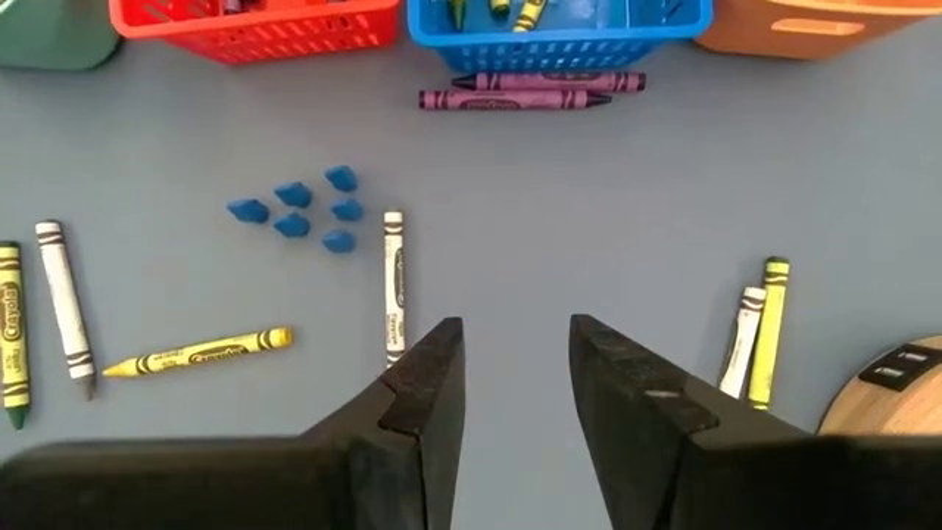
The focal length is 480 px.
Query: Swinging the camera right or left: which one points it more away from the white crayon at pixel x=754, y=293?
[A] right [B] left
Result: B
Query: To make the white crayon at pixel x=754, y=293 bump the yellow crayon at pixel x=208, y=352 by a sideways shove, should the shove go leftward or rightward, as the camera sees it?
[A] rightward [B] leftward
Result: B
